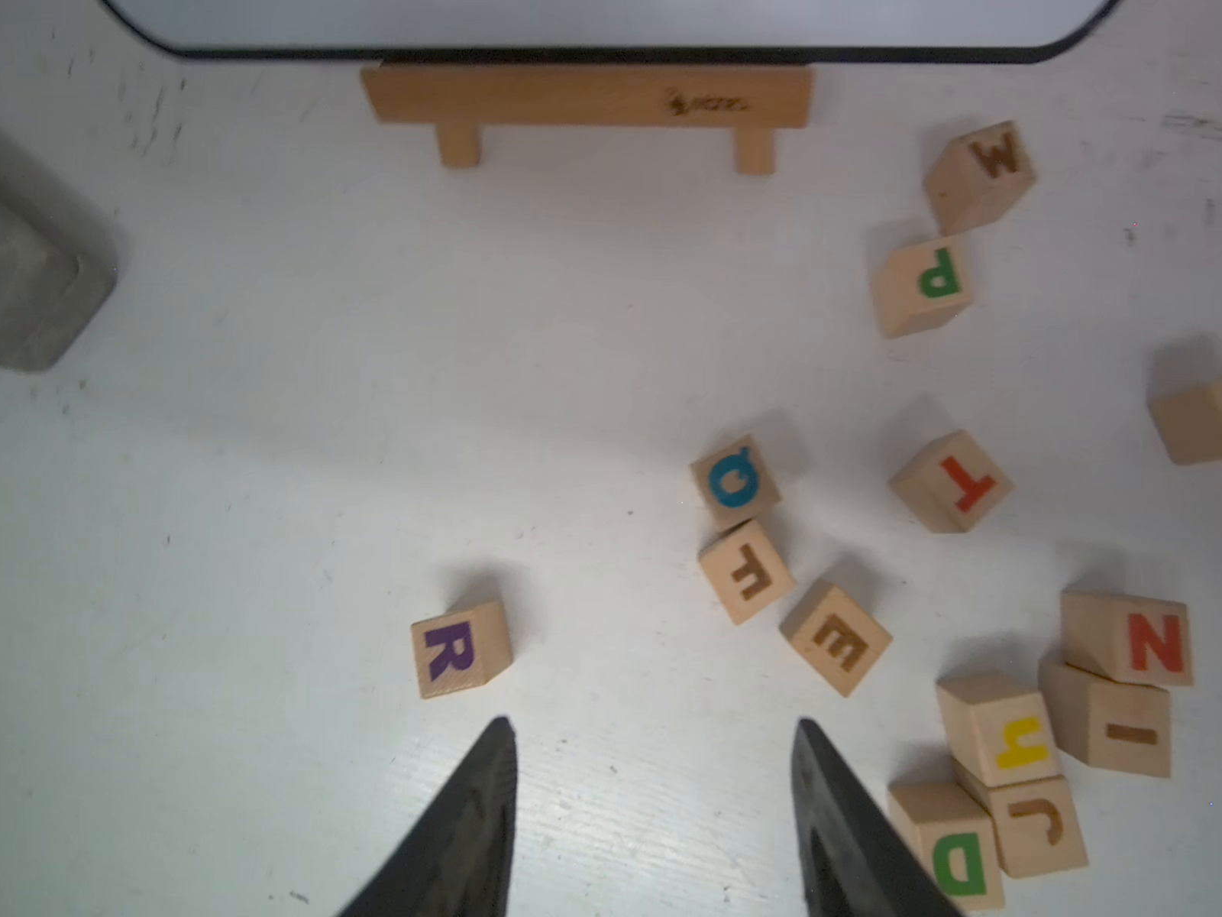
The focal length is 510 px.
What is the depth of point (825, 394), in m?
0.25
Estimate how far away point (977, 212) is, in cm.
23.9
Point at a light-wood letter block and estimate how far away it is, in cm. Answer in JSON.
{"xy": [945, 826], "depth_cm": 19.2}
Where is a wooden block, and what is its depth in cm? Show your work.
Pixel: (981, 176)
Opposite edges: (963, 136), (995, 220)
Size in pixels = sqrt((995 - 963)^2 + (220 - 136)^2) = 90 px
True size ≈ 4.0 cm
Depth = focal length * true size / size in pixels = 510 * 4.0 / 90 = 22.7 cm
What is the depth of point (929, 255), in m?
0.22
